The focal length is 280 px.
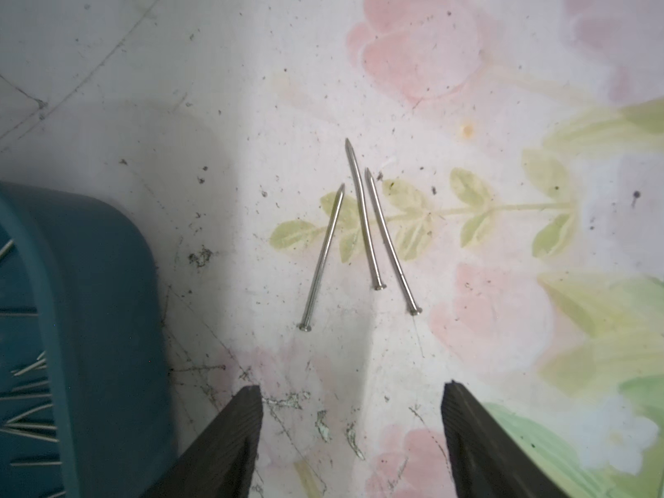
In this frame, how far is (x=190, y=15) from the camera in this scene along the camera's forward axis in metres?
0.147

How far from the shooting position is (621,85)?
0.416 feet

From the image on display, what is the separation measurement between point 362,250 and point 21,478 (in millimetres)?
234

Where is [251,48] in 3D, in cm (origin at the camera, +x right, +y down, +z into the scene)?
(-4.1, -9.6, 14.5)

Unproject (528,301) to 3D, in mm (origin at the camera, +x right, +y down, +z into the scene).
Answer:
(105, 26, 142)

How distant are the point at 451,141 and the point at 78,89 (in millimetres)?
198

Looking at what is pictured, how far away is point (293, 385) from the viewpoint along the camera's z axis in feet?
0.524

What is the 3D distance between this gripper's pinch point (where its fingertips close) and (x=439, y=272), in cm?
7.9

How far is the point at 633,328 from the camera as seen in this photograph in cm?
13.7

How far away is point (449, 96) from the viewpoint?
0.136 meters

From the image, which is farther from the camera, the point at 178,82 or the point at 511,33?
the point at 178,82

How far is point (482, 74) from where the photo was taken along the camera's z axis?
0.438ft

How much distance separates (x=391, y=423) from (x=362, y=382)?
1.08 inches

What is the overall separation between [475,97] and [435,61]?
2.7 cm

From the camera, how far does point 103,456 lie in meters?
0.111

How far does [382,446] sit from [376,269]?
9.5 centimetres

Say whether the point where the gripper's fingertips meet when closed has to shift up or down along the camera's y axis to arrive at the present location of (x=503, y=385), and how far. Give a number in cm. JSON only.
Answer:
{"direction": "down", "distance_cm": 2.1}

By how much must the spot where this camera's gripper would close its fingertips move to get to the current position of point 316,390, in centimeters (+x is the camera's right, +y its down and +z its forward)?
(-1.5, 2.5, 6.3)

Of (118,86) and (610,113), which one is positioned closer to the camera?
(610,113)

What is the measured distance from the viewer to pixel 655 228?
0.131 metres

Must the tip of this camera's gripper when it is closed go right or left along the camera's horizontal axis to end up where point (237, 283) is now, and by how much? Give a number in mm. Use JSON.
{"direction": "left", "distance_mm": 58}

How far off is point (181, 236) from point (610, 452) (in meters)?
0.259

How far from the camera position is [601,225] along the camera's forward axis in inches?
5.27

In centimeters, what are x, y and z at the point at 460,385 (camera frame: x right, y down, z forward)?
(4.2, 4.2, 8.9)
